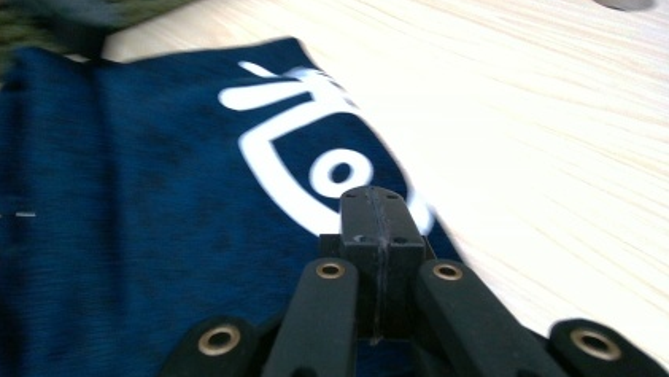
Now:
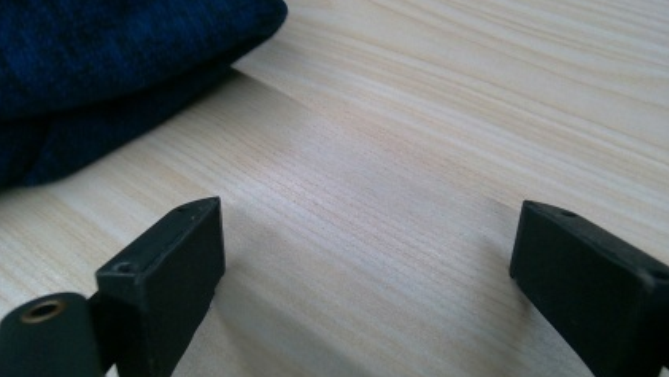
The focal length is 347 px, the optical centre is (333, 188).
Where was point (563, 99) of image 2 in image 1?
out of view
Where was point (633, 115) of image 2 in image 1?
out of view
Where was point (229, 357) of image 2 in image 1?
out of view
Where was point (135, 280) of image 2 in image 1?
on the gripper
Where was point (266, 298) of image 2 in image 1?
out of view
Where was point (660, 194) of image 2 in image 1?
out of view
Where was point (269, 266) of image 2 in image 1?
out of view
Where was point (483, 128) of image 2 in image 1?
out of view
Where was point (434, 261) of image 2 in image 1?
out of view
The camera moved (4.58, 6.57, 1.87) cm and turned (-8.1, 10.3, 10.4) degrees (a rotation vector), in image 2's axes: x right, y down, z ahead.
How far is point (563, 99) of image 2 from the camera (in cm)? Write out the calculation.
In image 1: out of view, so can't triangulate
Depth ≈ 13.3 cm
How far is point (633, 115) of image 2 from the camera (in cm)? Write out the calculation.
In image 1: out of view, so can't triangulate
Depth ≈ 12.9 cm
